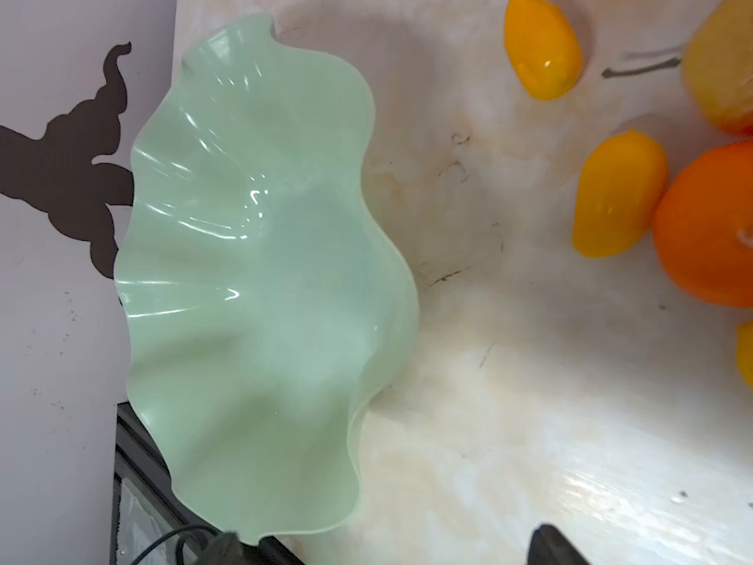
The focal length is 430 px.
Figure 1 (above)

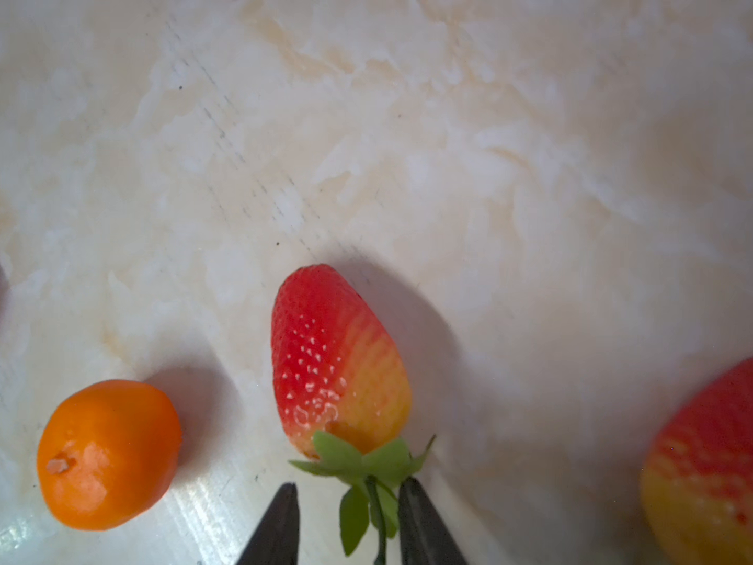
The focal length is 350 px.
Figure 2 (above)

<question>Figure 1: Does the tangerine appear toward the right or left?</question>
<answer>right</answer>
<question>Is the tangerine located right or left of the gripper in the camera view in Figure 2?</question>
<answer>left</answer>
